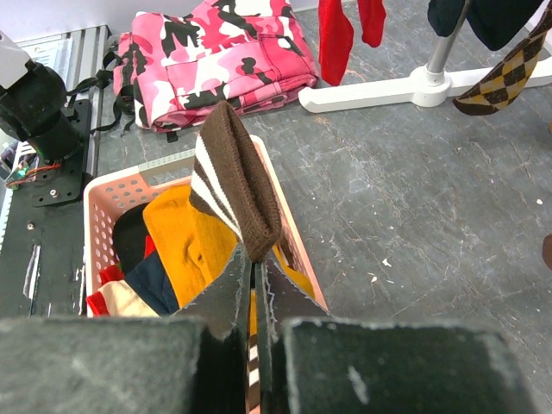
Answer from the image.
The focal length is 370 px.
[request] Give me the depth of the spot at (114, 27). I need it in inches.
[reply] That's 28.6 in.
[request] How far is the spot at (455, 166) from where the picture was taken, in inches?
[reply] The spot at (455, 166) sits about 19.4 in away.
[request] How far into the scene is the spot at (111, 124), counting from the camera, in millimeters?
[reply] I'd say 565 mm.
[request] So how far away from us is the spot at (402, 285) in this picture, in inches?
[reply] The spot at (402, 285) sits about 16.4 in away.
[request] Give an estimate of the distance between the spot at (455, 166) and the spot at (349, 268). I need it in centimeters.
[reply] 20.3 cm or so.
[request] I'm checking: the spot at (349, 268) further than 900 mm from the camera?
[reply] No
